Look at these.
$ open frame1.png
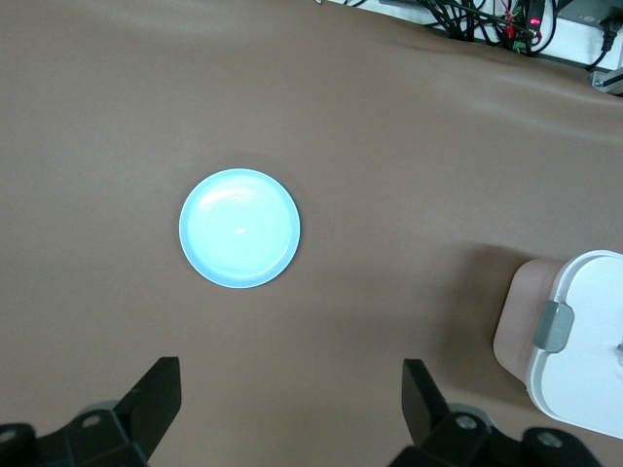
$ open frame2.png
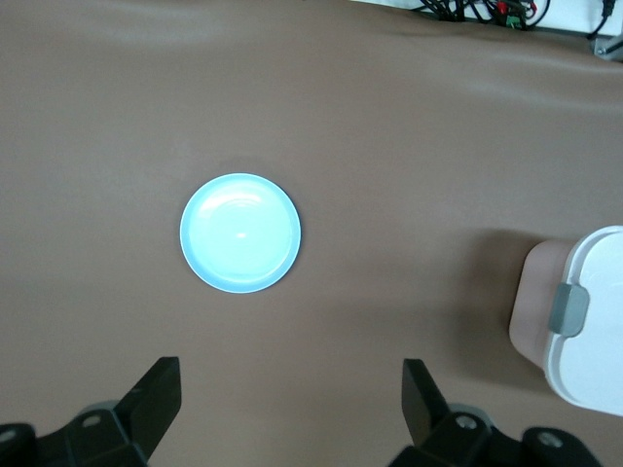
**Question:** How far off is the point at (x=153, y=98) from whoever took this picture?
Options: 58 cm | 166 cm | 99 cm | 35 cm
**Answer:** 58 cm

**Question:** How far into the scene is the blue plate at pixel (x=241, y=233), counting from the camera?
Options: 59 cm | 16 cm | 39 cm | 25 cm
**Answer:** 59 cm

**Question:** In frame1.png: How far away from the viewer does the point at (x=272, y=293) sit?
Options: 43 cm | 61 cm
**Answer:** 61 cm

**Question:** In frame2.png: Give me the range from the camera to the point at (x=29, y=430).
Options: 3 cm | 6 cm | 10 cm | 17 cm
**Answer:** 10 cm

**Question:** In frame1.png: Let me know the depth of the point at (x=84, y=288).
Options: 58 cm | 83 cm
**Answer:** 58 cm

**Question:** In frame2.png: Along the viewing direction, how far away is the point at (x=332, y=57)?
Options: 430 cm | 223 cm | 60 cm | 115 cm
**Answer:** 60 cm

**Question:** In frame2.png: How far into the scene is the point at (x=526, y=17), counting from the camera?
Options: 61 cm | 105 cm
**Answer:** 61 cm

